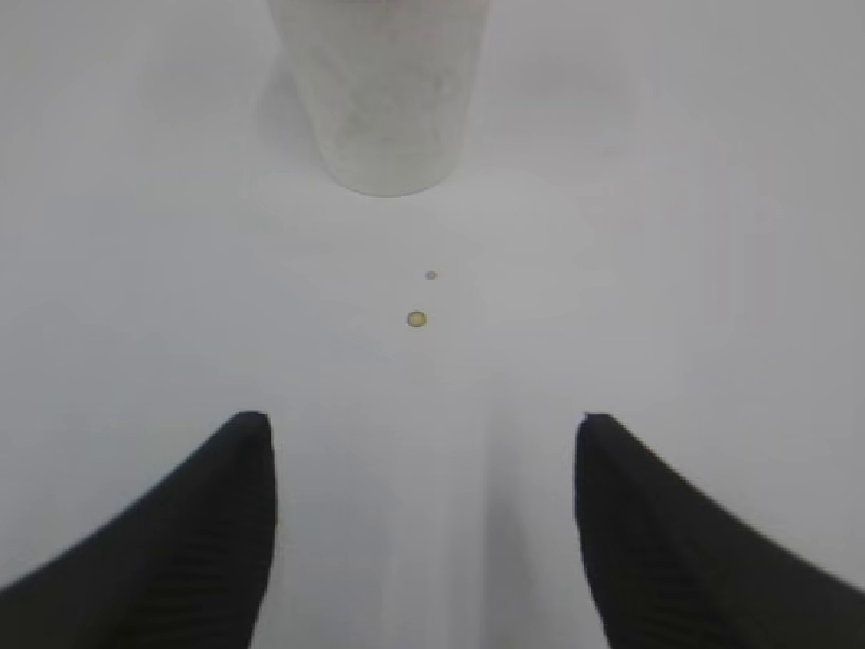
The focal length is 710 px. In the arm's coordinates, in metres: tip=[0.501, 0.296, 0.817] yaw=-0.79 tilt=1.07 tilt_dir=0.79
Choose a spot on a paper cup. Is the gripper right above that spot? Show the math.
Paper cup: at (379, 74)
Spot straight below the gripper: (426, 585)
Offset right in the picture ≈ -0.013 m
Offset up in the picture ≈ 0.124 m
Picture right, in the arm's axes = (cos(yaw), sin(yaw)) = (cos(-0.79), sin(-0.79)) = (0.704, -0.710)
Picture up, in the arm's axes = (-sin(yaw), cos(yaw)) = (0.710, 0.704)
Move = offset right × picture right + offset up × picture up = -0.013 × (0.704, -0.710) + 0.124 × (0.710, 0.704) = (0.079, 0.097) m
Target = tip + move = (0.501, 0.296) + (0.079, 0.097) = (0.580, 0.393) m
Distance to move = √(0.079² + 0.097²) = 0.125 m
Lined up (within 0.02 m)? 0.125 ≥ 0.02, so no
